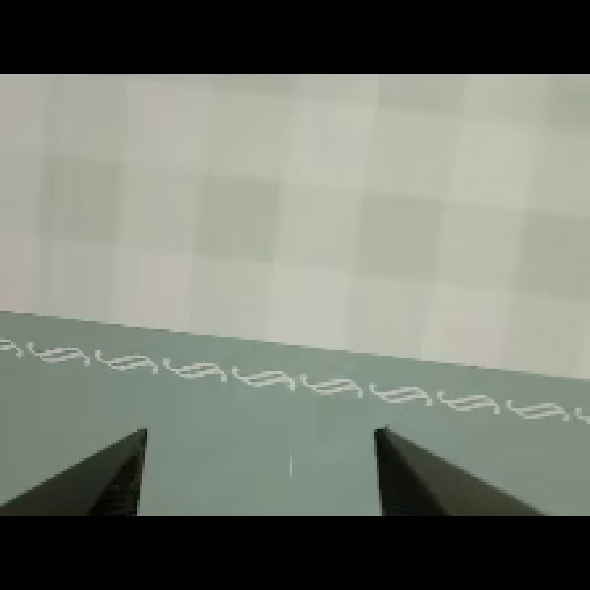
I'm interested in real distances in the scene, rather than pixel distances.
### How far is point <85, 212> away from point <306, 135>?
120 millimeters

### Please tell me the depth of point <154, 338> as seen from the camera.
321 millimeters

### From the camera, how far is point <306, 135>?
306 millimeters

### camera to point <85, 212> distance pls
313 millimeters

